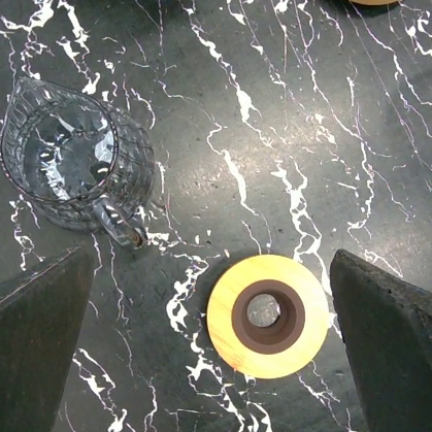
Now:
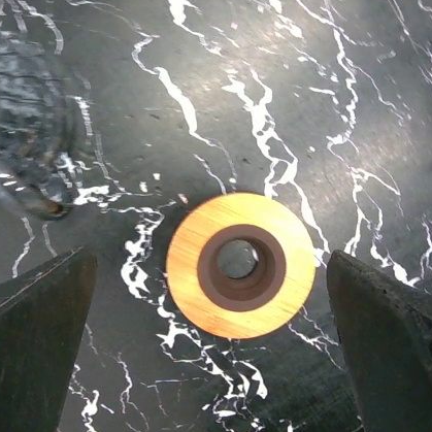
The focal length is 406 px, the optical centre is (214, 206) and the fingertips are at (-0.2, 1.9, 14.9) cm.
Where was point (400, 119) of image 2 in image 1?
[407, 216]
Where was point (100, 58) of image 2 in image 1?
[181, 136]
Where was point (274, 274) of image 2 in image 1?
[294, 325]
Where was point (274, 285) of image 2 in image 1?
[292, 335]
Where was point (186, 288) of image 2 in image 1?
[220, 326]
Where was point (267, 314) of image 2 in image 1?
[283, 359]
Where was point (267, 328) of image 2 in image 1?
[282, 372]
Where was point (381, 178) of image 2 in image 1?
[388, 262]
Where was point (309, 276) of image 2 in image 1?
[322, 335]
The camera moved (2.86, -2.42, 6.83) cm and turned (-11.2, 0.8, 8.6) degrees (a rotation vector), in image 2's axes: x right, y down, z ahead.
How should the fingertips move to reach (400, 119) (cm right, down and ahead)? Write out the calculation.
In image 1: (407, 216)
Lens distortion: small, but the point shifts too little to triangulate reliably
Depth by eye ≈ 29.2 cm
Right of the camera ≈ 13.5 cm
Down from the camera ≈ -6.4 cm
From the fingertips = (right, down, depth) − fingertips = (13.5, -6.4, 29.2) − (-0.2, 1.9, 14.9) = (13.7, -8.3, 14.3) cm
Between the fingers? no
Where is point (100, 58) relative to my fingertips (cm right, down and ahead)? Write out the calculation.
In image 1: (181, 136)
Lens distortion: small
Corrected for the turn = (181, 136) rotated by (11.2, -0.8, -8.6) degrees = (157, 57)
Shift in x = 157 − 100 = 57 px
Pixels from centre = 157 − 214 = -57 px
Depth = (focal length × move right − pixels from centre × move ahead) ÷ shift = (406 × 2.86 − (-57) × 6.83) ÷ 57 = (1161.16 − (-389.31)) ÷ 57 = 1550.47 ÷ 57 = 27.2 cm
Right of the camera = (x − centre x) × depth ÷ focal length = (100 − 214) × 27.2 ÷ 406 = -7.6 cm
Down from the camera = (y − centre y) × depth ÷ focal length = (58 − 206) × 27.2 ÷ 406 = -9.9 cm
From the fingertips = (right, down, depth) − fingertips = (-7.6, -9.9, 27.2) − (-0.2, 1.9, 14.9) = (-7.4, -11.8, 12.3) cm
Between the fingers? no
